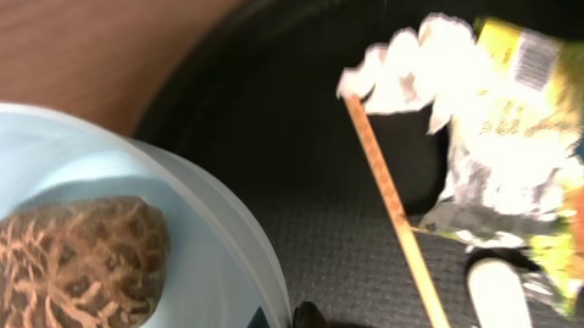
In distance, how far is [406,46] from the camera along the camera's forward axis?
6.53 inches

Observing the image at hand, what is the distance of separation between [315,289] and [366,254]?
32 millimetres

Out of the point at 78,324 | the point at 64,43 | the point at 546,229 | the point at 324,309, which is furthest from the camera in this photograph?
the point at 64,43

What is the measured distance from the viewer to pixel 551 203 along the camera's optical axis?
0.532ft

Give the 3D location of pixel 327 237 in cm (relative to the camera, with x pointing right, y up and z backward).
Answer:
(1.8, -3.8, -20.3)

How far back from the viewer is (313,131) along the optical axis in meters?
0.213

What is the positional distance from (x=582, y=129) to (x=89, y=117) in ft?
0.835

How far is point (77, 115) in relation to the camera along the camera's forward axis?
0.236 metres

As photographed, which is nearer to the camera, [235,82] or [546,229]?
[546,229]

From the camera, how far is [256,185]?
212 mm

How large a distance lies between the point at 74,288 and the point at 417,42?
0.495 ft

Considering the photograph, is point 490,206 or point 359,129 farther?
point 359,129

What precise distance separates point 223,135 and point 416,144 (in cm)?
10.2

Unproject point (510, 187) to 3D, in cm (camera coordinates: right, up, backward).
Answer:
(9.2, -1.0, -16.6)

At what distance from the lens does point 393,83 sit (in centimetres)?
18.5

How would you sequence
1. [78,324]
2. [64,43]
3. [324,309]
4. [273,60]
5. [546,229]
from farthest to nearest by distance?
[64,43] → [273,60] → [324,309] → [546,229] → [78,324]

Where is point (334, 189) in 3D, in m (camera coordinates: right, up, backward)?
(0.022, -0.013, -0.206)

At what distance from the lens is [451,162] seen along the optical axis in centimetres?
18.6

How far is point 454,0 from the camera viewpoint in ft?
0.697

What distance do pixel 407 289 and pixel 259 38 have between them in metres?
0.153

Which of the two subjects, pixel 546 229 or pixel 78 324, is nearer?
pixel 78 324

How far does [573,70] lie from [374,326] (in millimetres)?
151

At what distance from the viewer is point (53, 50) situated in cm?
24.5
